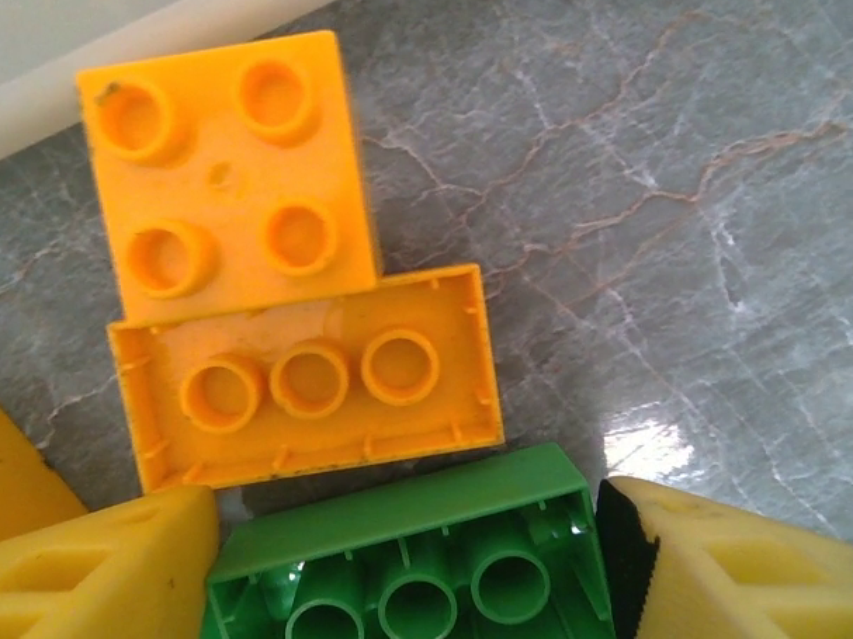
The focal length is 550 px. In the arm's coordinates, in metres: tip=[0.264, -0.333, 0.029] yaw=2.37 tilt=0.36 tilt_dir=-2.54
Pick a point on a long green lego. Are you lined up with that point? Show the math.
Long green lego: pixel (477, 551)
Spot straight below the gripper: (413, 507)
Error right in the picture ≈ 0.010 m
Error up in the picture ≈ -0.004 m
Picture right, in the arm's axes = (cos(yaw), sin(yaw)) = (cos(2.37), sin(2.37)) = (-0.717, 0.697)
Picture up, in the arm's axes = (-sin(yaw), cos(yaw)) = (-0.697, -0.717)
Move = error right * picture right + error up * picture up = 0.010 * (-0.717, 0.697) + (-0.004) * (-0.697, -0.717) = (-0.004, 0.010) m
New position = tip + move = (0.264, -0.333) + (-0.004, 0.010) = (0.260, -0.323) m
Distance to move = sqrt((-0.004)^2 + 0.010^2) = 0.011 m
Lined up (within 0.02 m)? 0.011 < 0.02, so yes
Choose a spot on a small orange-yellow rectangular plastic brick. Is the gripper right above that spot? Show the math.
Small orange-yellow rectangular plastic brick: pixel (377, 375)
Spot straight below the gripper: (413, 507)
Error right in the picture ≈ -0.005 m
Error up in the picture ≈ 0.021 m
Picture right, in the arm's axes = (cos(yaw), sin(yaw)) = (cos(2.37), sin(2.37)) = (-0.717, 0.697)
Picture up, in the arm's axes = (-sin(yaw), cos(yaw)) = (-0.697, -0.717)
Move = error right * picture right + error up * picture up = -0.005 * (-0.717, 0.697) + 0.021 * (-0.697, -0.717) = (-0.011, -0.019) m
New position = tip + move = (0.264, -0.333) + (-0.011, -0.019) = (0.253, -0.352) m
Distance to move = sqrt((-0.011)^2 + (-0.019)^2) = 0.022 m
Lined up (within 0.02 m)? 0.022 >= 0.02, so no
